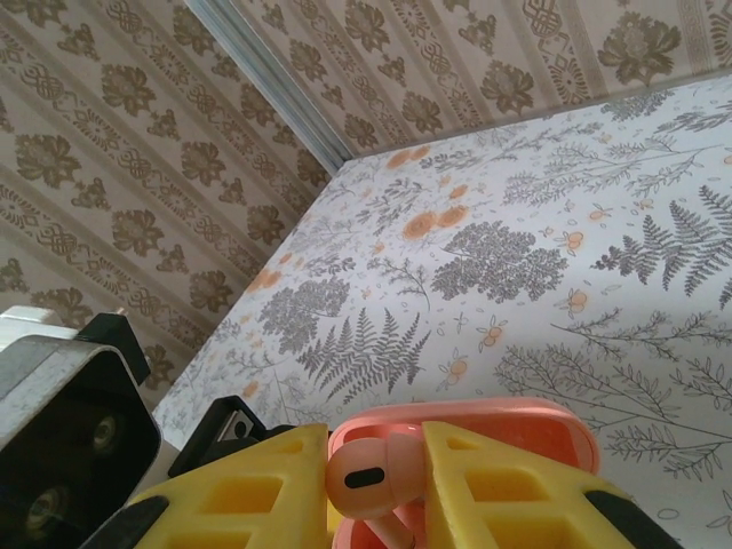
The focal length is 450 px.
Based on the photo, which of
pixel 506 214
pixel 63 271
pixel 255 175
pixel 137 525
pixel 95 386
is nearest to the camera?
pixel 137 525

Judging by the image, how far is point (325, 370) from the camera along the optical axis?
1.376 feet

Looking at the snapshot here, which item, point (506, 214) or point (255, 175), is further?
point (255, 175)

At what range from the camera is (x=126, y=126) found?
61.2cm

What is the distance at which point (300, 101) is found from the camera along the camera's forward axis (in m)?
0.742

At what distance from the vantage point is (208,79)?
26.60 inches

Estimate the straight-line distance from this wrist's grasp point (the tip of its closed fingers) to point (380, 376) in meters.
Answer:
0.281

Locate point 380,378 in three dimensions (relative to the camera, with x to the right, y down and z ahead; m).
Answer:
(0.009, 0.086, 0.369)

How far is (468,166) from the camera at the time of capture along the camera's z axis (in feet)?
1.648

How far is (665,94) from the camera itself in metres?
0.382

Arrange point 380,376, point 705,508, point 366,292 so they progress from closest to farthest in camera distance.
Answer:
1. point 705,508
2. point 380,376
3. point 366,292

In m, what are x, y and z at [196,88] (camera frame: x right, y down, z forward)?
(-0.260, -0.279, 0.666)

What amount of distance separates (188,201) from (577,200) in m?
0.540

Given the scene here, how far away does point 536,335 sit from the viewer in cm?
30.4

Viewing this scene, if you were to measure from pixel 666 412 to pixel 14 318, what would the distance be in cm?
27.8

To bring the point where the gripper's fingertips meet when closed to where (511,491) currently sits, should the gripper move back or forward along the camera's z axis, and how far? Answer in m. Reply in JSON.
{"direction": "back", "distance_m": 0.022}

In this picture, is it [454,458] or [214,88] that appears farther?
[214,88]

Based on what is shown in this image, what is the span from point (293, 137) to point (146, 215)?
0.276 m

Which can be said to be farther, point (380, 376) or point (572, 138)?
point (572, 138)

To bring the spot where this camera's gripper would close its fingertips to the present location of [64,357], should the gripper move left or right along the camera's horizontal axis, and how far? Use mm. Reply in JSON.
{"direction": "left", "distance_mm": 66}

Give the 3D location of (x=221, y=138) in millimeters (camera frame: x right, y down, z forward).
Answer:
(-231, -211, 694)

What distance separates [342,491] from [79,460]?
0.059 m

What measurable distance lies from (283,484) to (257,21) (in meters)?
0.739

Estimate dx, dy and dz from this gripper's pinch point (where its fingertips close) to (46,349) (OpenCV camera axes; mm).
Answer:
(-71, -19, 3)

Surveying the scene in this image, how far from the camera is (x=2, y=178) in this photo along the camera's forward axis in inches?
20.95

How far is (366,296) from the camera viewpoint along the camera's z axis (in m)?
0.458

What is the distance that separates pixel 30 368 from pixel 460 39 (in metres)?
0.534
